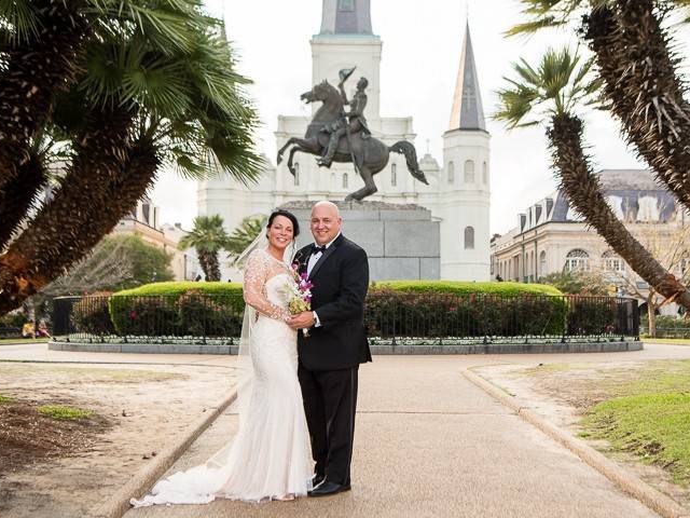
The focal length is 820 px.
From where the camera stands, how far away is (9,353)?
2109cm

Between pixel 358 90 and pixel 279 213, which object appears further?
pixel 358 90

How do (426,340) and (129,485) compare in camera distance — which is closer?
(129,485)

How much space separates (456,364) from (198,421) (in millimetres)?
8510

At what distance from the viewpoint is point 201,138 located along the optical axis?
934 centimetres

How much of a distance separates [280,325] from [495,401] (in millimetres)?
5654

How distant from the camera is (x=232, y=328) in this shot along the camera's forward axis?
20.0 metres

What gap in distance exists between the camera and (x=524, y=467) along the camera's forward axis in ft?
21.9

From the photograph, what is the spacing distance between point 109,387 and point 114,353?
8.30 meters

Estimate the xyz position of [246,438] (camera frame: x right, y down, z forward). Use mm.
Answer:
(-680, 1237, 5661)

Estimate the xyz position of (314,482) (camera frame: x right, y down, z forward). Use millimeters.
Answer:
(-220, 1602, 5874)

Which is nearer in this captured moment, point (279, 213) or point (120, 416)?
point (279, 213)

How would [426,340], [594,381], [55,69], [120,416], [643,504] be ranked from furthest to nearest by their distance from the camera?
1. [426,340]
2. [594,381]
3. [120,416]
4. [55,69]
5. [643,504]

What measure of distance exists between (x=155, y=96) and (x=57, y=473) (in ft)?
11.3

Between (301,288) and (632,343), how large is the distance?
17.6 meters

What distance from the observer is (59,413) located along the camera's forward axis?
837cm

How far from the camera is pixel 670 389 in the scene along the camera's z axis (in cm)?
1054

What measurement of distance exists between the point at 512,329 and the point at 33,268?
14.6 m

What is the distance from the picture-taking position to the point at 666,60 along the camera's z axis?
25.4 feet

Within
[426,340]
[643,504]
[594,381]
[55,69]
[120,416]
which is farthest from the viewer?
[426,340]

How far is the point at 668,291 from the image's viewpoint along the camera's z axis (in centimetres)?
847

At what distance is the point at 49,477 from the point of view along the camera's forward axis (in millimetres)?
5908

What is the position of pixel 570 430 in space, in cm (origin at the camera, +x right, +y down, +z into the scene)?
(223, 169, 808)
